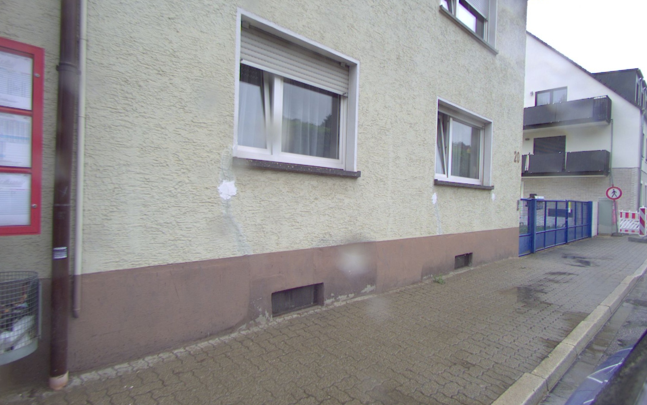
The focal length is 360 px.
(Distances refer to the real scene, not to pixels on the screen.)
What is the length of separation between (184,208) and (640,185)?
990 inches

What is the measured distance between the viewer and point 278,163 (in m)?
3.76

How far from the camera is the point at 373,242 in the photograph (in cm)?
503

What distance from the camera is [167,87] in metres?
2.99

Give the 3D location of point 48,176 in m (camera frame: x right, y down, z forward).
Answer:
(-1.91, -0.18, 2.43)

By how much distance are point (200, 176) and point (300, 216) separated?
1.25 meters

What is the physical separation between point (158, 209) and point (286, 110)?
81.9 inches

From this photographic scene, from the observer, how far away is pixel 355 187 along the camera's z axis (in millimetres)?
4739

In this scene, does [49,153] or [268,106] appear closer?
[49,153]

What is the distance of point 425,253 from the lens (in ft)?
19.6

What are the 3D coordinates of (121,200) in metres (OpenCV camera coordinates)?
(-1.58, -0.02, 2.76)

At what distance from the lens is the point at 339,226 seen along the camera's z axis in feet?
14.8

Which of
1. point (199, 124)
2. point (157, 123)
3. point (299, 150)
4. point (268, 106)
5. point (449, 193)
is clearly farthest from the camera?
point (449, 193)

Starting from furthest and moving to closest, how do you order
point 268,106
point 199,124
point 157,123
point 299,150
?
point 299,150, point 268,106, point 199,124, point 157,123

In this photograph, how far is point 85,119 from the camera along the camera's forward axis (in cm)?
255

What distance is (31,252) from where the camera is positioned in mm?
2339

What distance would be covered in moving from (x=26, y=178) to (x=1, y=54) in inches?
30.9

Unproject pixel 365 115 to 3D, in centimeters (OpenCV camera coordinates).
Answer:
(56, -112, 483)

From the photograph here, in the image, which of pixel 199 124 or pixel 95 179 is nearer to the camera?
pixel 95 179

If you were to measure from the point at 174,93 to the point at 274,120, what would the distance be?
1261 millimetres

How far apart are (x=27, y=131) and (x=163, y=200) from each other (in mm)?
1079

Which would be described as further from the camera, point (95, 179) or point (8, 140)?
point (95, 179)

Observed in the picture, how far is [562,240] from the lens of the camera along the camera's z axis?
1255 centimetres
